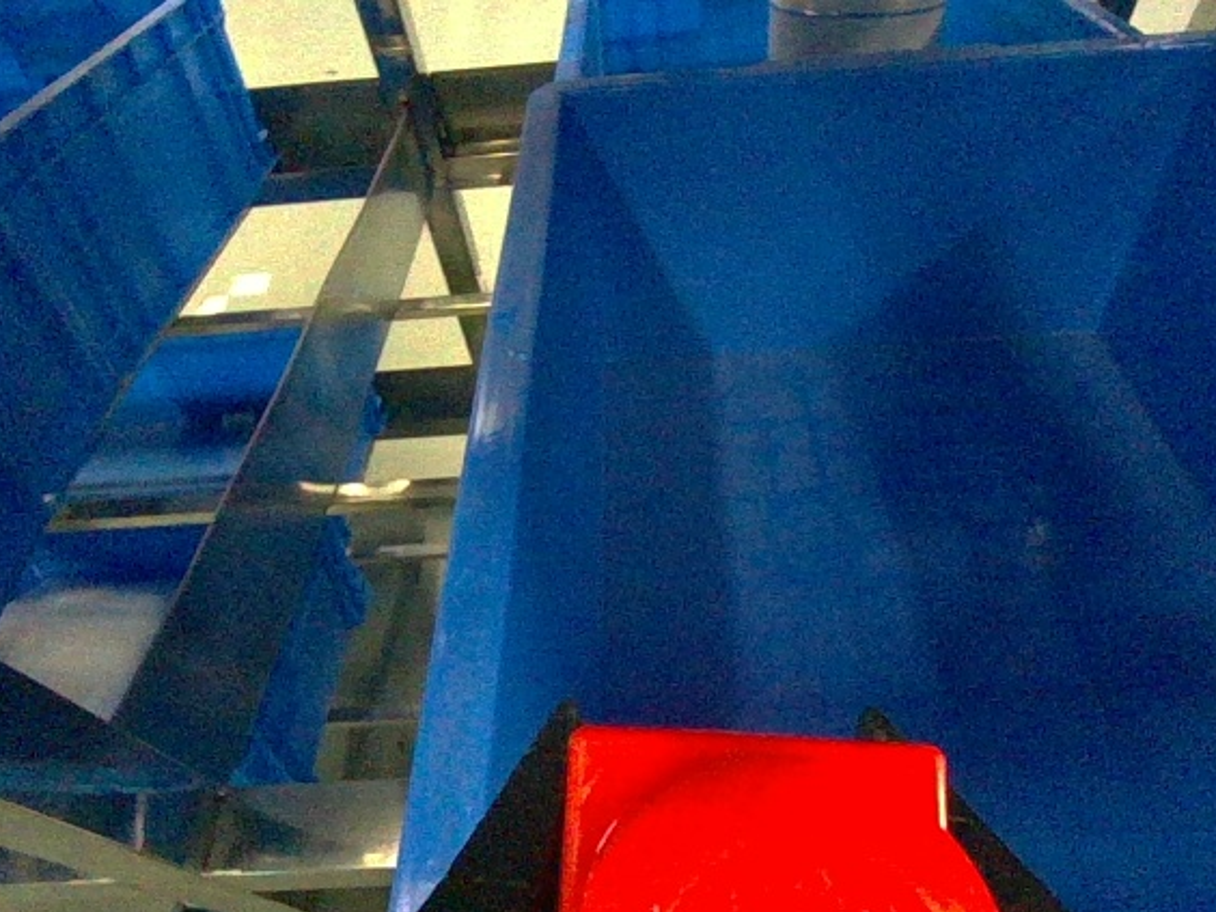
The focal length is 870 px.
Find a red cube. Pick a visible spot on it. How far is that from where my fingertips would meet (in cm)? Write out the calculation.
Where the fingertips would meet: at (715, 731), depth ≈ 10.1 cm
Red cube: at (772, 893), depth ≈ 6.3 cm
Forward = object depth - fingertip depth = 6.3 - 10.1 = -3.8 cm
Right of the fingertips ≈ 0.1 cm
Down from the fingertips ≈ 0.3 cm
Total distance = √(forward² + right² + down²) = √((-3.8)² + 0.1² + 0.3²) = 3.8 cm
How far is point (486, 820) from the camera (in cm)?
7.0
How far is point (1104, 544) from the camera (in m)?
0.431
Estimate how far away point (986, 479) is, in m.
0.467
